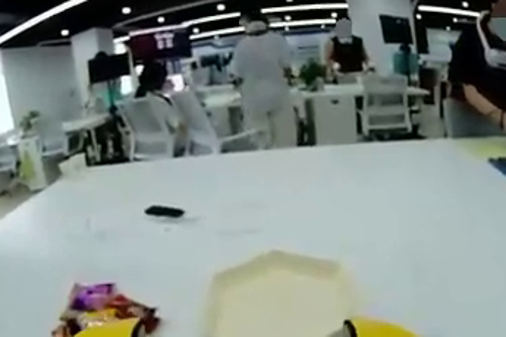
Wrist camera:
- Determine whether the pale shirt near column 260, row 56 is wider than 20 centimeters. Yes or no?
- Yes
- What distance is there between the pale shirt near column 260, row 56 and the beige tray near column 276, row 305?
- Approx. 215 centimeters
